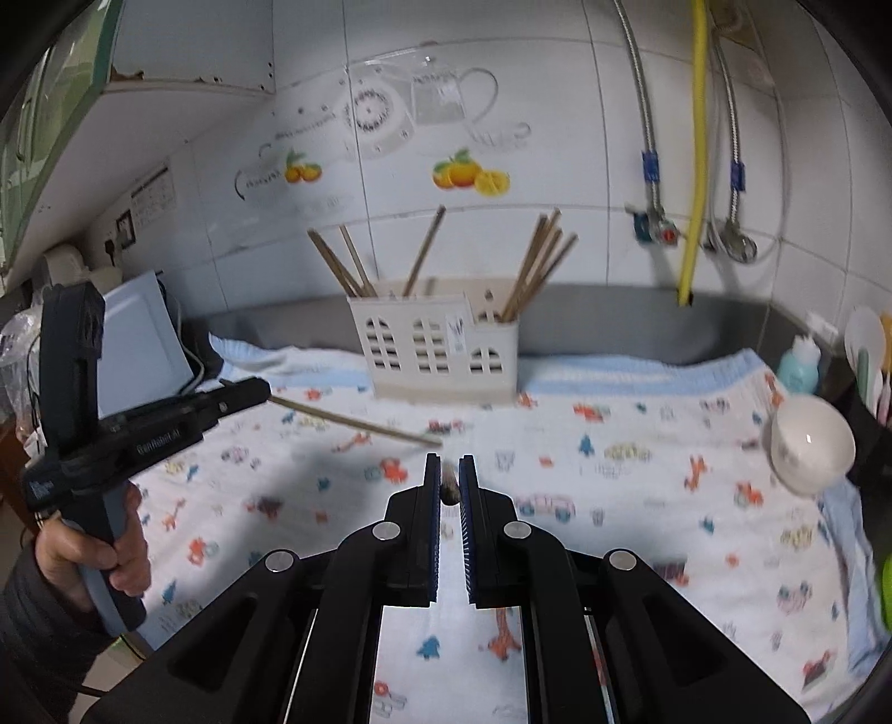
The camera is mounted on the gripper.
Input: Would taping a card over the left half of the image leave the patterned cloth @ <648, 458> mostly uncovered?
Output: yes
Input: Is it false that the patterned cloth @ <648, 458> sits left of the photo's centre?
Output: yes
